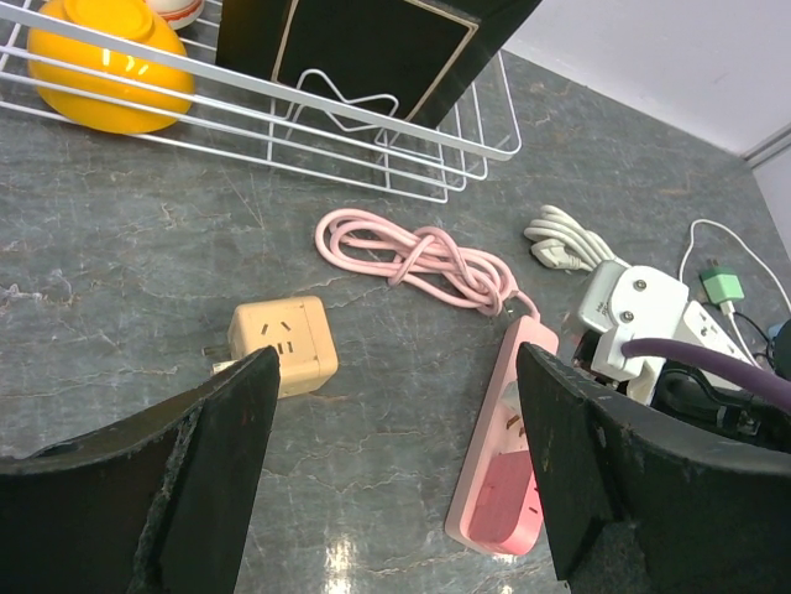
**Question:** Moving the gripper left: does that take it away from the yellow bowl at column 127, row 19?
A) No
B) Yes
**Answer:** A) No

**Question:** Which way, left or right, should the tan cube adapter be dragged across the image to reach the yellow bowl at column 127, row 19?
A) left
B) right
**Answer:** A) left

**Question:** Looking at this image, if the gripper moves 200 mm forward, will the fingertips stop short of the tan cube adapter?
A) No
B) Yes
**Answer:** A) No

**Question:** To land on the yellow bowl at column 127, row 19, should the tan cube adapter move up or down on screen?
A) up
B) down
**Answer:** A) up

